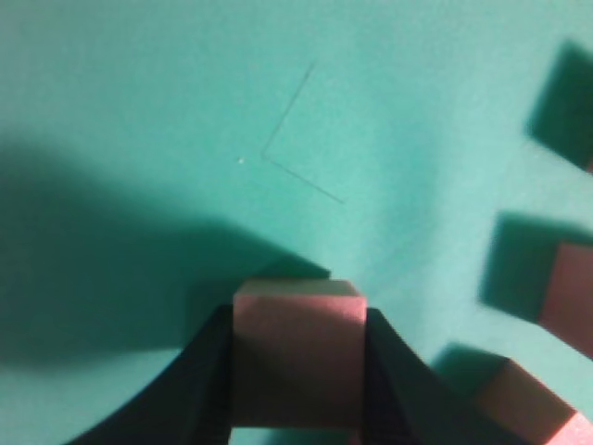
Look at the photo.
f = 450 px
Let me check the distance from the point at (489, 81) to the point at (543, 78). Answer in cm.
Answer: 2 cm
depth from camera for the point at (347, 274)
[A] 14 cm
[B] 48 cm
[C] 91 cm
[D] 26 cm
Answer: [A] 14 cm
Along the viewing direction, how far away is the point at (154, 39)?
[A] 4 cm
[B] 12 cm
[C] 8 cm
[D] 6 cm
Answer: [B] 12 cm
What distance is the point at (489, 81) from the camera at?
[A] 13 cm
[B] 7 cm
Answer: [A] 13 cm
